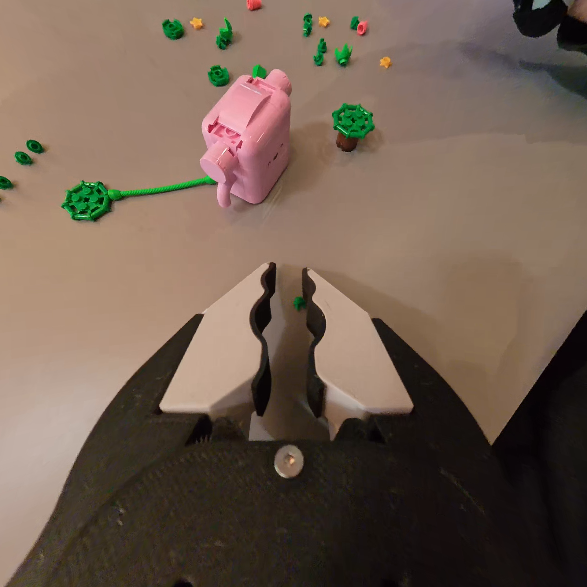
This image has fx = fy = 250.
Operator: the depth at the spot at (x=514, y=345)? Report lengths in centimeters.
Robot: 15.7cm.
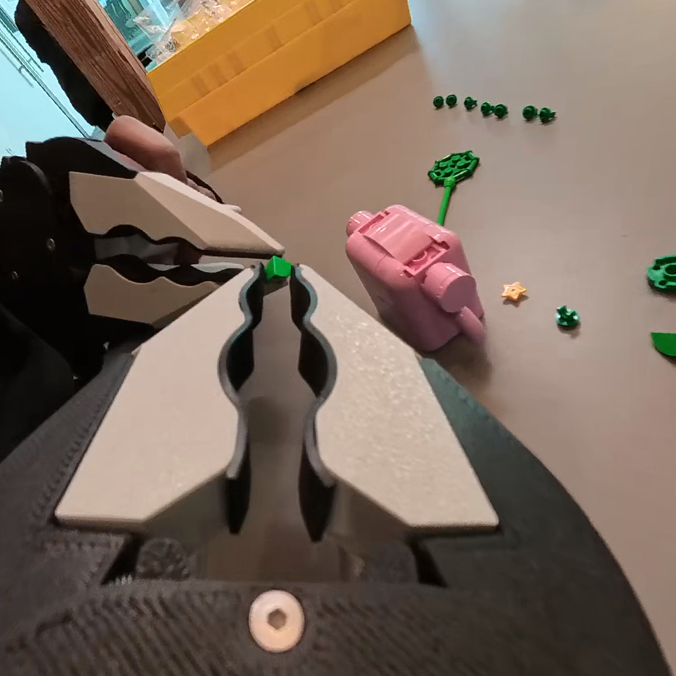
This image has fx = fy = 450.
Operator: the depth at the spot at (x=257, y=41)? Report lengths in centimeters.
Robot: 44.2cm.
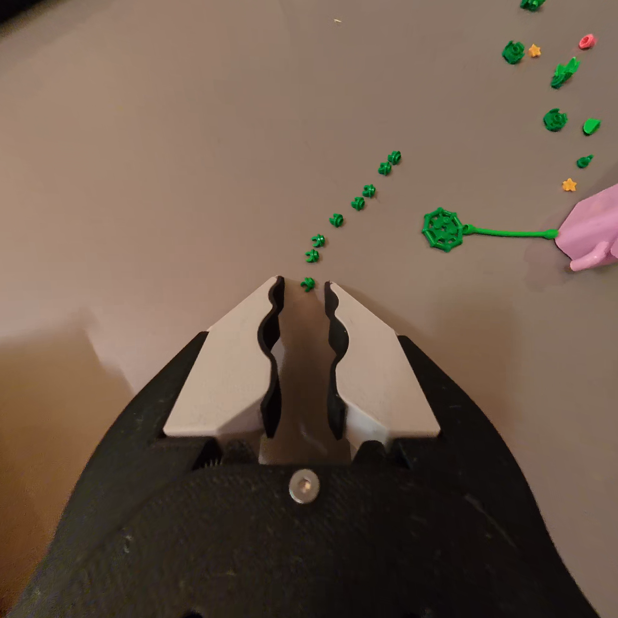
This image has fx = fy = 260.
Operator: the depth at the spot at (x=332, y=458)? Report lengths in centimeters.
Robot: 14.2cm.
